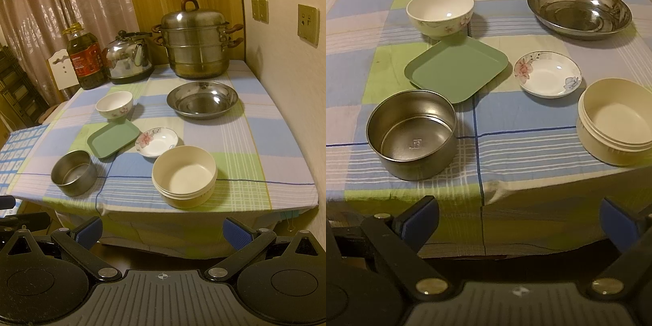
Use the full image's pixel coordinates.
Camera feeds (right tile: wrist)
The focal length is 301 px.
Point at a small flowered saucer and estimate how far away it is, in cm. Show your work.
Pixel: (547, 73)
Edge pixels: (513, 70), (582, 79)
Apparent size = √((582 − 513)² + (79 − 70)²) = 70 px
Physical size ≈ 10.6 cm
Depth = focal length × physical size ÷ apparent size = 301 × 10.6 ÷ 70 = 45.6 cm
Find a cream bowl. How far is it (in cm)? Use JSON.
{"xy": [621, 125], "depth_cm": 41.6}
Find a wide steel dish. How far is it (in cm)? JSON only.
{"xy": [579, 9], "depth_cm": 61.2}
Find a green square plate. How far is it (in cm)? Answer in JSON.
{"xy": [456, 70], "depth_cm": 47.5}
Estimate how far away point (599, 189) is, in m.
0.396
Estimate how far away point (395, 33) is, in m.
0.540
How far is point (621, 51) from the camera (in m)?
0.531
